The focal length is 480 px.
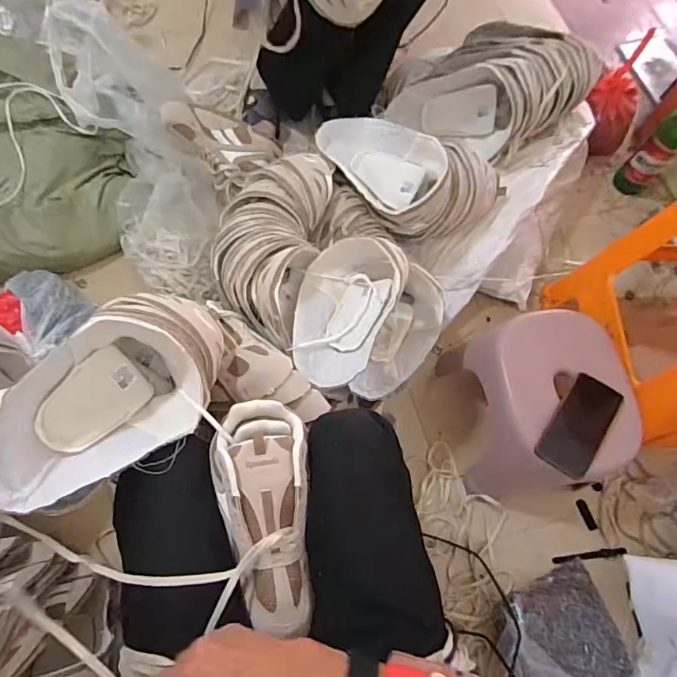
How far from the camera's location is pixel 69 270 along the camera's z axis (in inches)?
38.17

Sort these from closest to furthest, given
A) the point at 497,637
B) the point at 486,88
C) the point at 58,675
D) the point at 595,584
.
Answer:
1. the point at 58,675
2. the point at 497,637
3. the point at 595,584
4. the point at 486,88

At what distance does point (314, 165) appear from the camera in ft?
2.99

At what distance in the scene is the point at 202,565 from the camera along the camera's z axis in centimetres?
46.5

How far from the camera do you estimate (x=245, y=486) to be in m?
0.47

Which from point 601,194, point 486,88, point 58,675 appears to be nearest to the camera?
point 58,675

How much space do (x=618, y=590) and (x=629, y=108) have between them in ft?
3.41

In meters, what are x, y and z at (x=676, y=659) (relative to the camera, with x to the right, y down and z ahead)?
(0.529, 0.517, 0.777)

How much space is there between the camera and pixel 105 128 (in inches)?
38.59

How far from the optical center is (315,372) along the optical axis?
2.313 ft

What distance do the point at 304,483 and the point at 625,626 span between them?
722mm

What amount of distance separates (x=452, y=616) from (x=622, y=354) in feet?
1.76

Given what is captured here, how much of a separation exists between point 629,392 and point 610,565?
0.32 meters

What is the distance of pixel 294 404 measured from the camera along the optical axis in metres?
0.60

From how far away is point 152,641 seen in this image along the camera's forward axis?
1.423ft

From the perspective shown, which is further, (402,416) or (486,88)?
(486,88)

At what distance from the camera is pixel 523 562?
0.87 metres

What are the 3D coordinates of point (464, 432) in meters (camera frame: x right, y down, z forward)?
(0.234, 0.191, 0.946)

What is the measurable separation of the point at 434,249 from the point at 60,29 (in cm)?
93.5

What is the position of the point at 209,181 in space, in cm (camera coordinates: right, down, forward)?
(-28.6, -32.5, 104.4)

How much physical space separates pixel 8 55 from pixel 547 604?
1509 mm

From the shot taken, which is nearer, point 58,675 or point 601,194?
point 58,675

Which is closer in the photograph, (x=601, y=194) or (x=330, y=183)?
(x=330, y=183)
